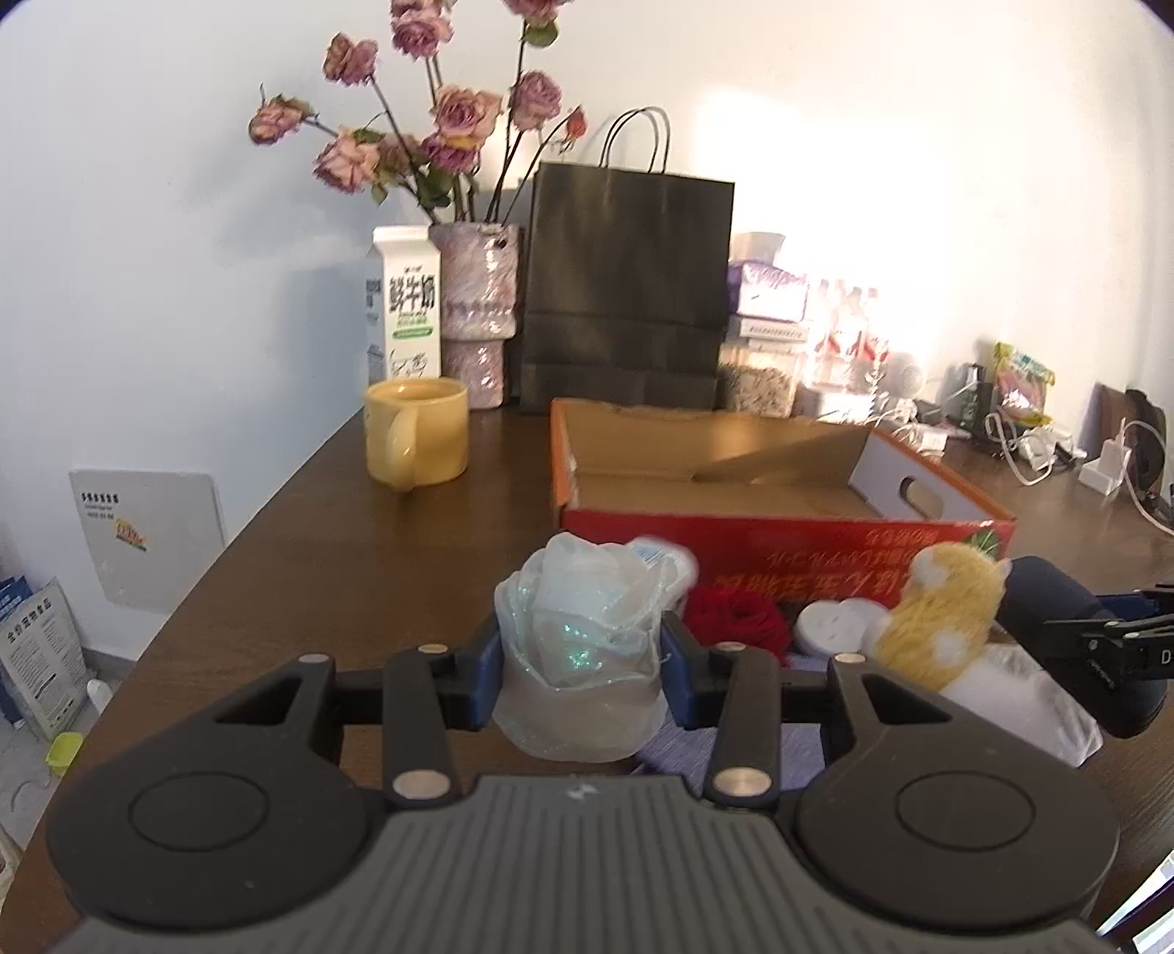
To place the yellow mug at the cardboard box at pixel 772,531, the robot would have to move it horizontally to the right in the image.
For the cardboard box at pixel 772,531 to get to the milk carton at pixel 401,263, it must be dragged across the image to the left.
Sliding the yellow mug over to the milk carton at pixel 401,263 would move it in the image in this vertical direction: up.
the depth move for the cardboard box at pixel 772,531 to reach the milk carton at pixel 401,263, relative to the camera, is farther
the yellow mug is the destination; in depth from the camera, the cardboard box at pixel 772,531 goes farther
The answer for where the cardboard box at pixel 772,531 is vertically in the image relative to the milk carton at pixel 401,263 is down.
